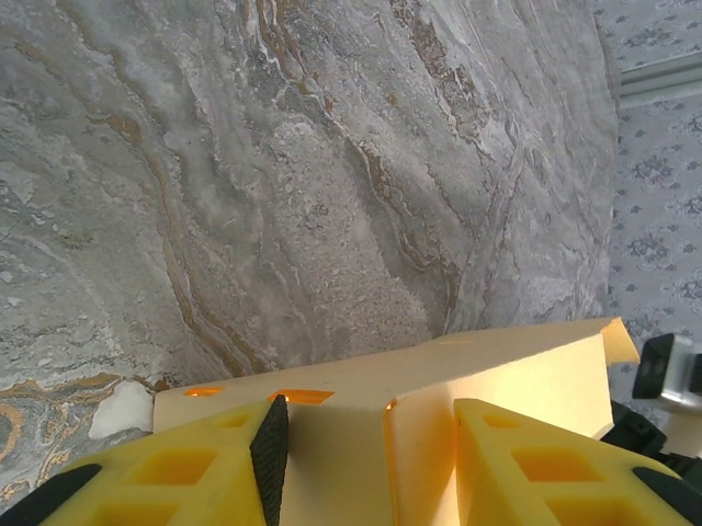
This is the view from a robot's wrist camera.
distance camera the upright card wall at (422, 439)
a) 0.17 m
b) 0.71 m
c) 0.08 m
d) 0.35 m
c)
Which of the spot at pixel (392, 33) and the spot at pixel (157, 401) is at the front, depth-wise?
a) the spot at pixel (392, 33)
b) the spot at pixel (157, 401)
b)
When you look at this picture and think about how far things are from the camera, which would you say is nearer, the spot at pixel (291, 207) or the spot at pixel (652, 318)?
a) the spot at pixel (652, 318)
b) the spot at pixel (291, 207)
b)
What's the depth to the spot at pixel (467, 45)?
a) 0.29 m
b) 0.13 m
a)
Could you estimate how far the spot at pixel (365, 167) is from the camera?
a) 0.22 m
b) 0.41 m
a)
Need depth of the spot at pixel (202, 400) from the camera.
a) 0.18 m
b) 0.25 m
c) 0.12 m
c)
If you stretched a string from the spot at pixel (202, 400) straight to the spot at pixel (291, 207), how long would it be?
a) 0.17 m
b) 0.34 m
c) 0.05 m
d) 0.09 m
d)
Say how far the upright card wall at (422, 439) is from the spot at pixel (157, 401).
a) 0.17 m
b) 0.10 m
b)
